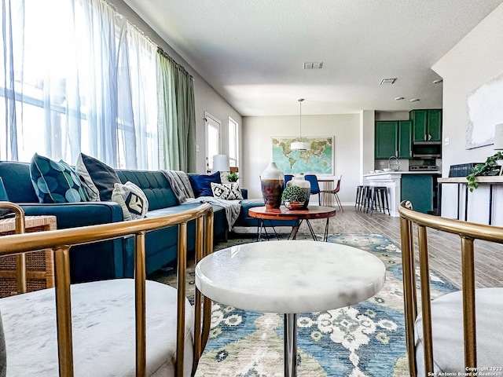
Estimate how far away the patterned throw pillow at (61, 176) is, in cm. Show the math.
Endpoints: (34, 154), (88, 200)
True size ≈ 38.6 cm
Size in pixels = sqrt((88 - 34)^2 + (200 - 154)^2) = 71 px
Focal length ≈ 300 px
Depth = focal length * true size / size in pixels = 300 * 38.6 / 71 = 163.1 cm
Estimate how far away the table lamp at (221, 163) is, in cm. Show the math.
Endpoints: (220, 154), (220, 172)
True size ≈ 30.5 cm
Size in pixels = 172 - 154 = 18 px
Depth = focal length * true size / size in pixels = 300 * 30.5 / 18 = 508.3 cm
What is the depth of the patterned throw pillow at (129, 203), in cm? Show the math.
Endpoints: (128, 181), (128, 220)
True size ≈ 25.7 cm
Size in pixels = 220 - 181 = 39 px
Depth = focal length * true size / size in pixels = 300 * 25.7 / 39 = 197.7 cm
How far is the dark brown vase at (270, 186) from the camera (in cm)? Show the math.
Endpoints: (272, 161), (272, 211)
True size ≈ 41.9 cm
Size in pixels = 211 - 161 = 50 px
Depth = focal length * true size / size in pixels = 300 * 41.9 / 50 = 251.4 cm
